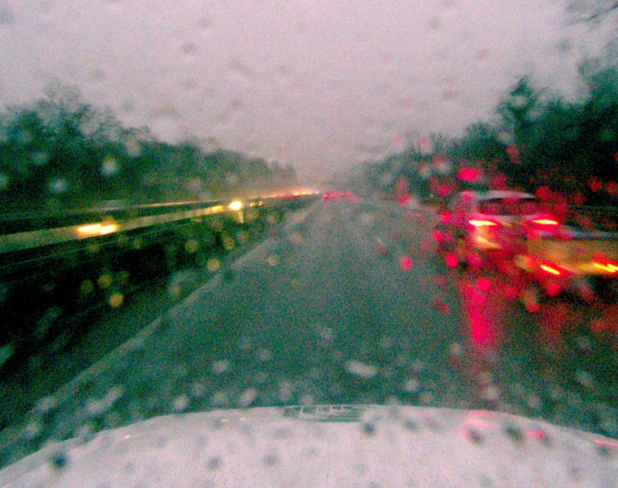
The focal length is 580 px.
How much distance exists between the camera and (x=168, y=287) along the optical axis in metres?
9.83

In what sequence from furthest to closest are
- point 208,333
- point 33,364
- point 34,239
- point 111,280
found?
point 111,280 → point 34,239 → point 208,333 → point 33,364

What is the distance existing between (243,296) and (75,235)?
123 inches

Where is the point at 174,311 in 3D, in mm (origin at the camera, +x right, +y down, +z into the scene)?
(-1760, 840, 7670)

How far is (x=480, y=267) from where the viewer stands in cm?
1013

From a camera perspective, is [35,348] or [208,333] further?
[208,333]

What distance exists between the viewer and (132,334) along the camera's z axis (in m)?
6.49

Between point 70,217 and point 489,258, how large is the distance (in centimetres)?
698

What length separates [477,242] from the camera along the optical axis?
10573 millimetres

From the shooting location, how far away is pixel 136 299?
8.76 metres

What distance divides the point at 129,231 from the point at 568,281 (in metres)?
8.65

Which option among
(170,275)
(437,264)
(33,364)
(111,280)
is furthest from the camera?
(437,264)

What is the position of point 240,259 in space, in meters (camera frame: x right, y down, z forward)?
(-1.60, 0.33, 13.57)

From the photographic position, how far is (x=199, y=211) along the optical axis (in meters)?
18.7

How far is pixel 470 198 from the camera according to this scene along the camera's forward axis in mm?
10276

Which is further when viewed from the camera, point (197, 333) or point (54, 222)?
point (54, 222)

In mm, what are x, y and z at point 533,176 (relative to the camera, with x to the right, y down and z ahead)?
(3932, -1167, 9953)

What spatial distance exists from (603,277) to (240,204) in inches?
840

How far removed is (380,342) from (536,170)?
18.5ft

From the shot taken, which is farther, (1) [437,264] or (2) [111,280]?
(1) [437,264]

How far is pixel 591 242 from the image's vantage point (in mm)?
7035

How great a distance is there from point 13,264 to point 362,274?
18.4ft

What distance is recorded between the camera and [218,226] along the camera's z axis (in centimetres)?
1754
